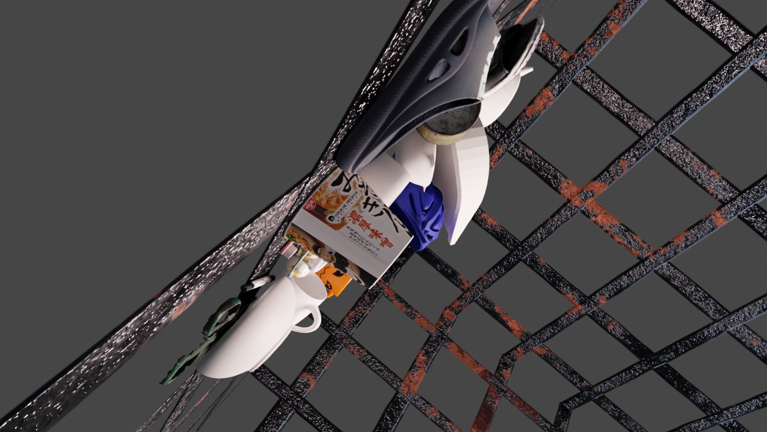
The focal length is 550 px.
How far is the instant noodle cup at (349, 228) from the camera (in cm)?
67.9
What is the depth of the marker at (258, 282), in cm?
73.7
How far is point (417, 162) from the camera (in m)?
0.847
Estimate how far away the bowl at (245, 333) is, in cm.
79.2
